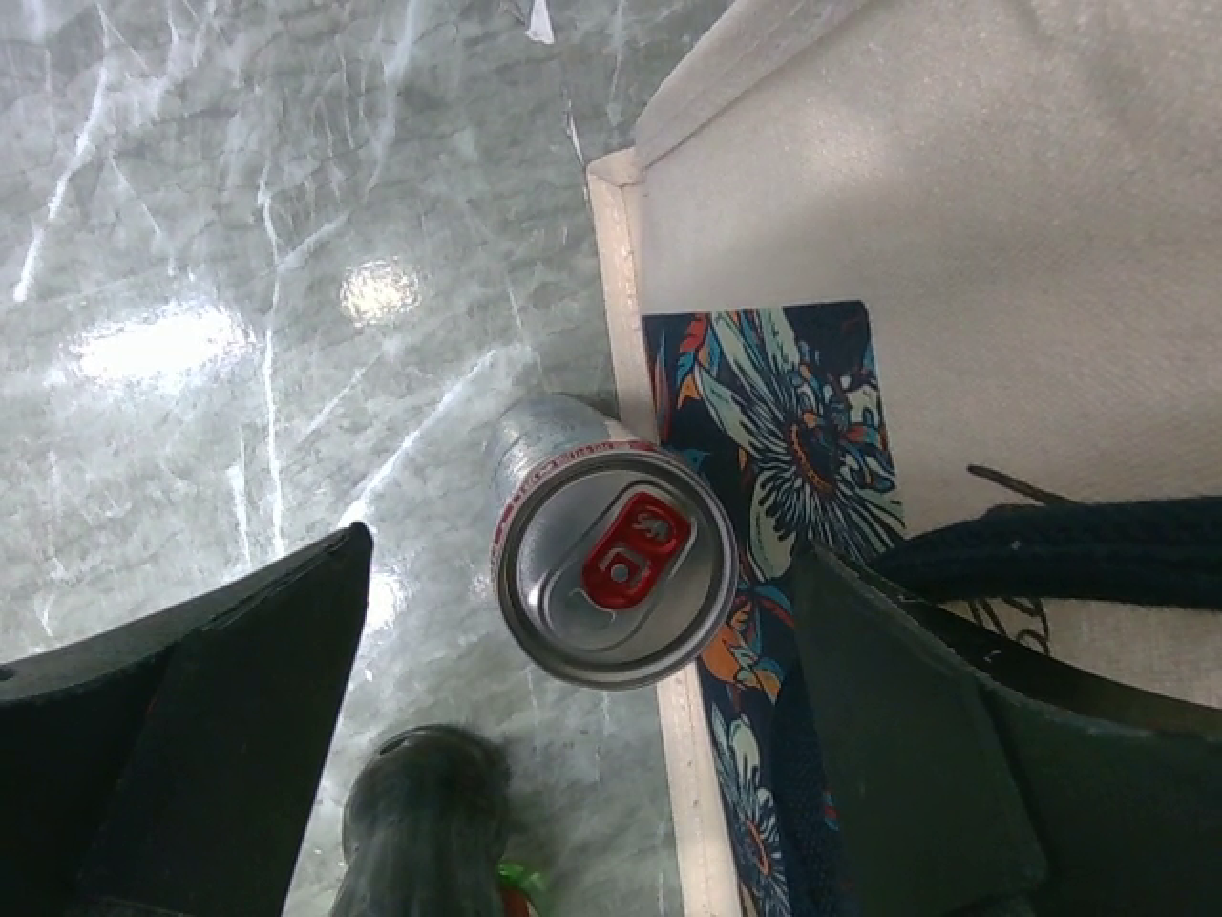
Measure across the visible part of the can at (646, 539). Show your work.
True size ~ 4.8 cm
Edge pixels: (493, 545), (731, 536)
Size in the image = sqrt((731 - 493)**2 + (545 - 536)**2) = 238 px
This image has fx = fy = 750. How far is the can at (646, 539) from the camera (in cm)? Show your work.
Distance from the camera = focal length * true size / size in the image = 750 * 4.8 / 238 = 15.1 cm
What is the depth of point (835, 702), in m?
0.119
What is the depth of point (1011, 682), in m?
0.077
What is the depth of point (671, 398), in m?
0.225
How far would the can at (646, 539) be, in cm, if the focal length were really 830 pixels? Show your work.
Distance from the camera = focal length * true size / size in the image = 830 * 4.8 / 238 = 16.7 cm
